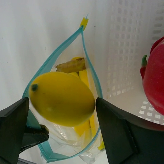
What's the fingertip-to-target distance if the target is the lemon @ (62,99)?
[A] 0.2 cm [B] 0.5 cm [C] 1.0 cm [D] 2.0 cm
D
